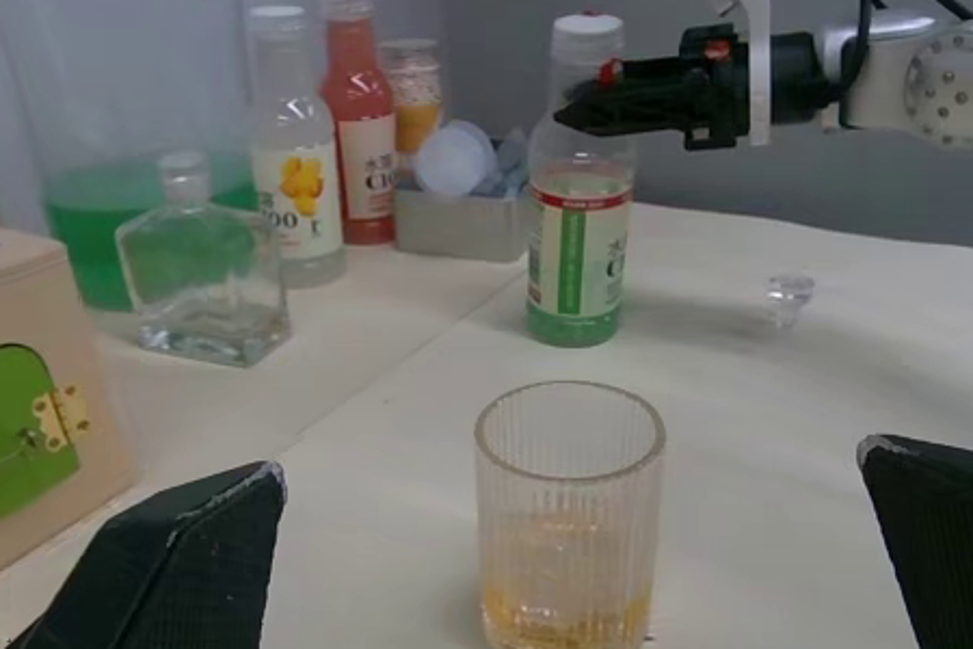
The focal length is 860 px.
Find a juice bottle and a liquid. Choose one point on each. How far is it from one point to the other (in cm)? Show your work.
Juice bottle: pixel (578, 174), depth ≈ 50.4 cm
Liquid: pixel (565, 595), depth ≈ 30.3 cm
Offset across the image ≈ 20.4 cm
Depth offset = 50.4 - 30.3 = 20.1 cm
Straight-line distance = sqrt(offset across the image^2 + depth offset^2) = sqrt(20.4^2 + 20.1^2) = 28.6 cm
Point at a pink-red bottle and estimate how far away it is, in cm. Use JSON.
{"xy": [357, 96], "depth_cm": 68.0}
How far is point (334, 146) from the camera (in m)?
0.637
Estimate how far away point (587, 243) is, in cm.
52.0
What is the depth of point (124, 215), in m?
0.569
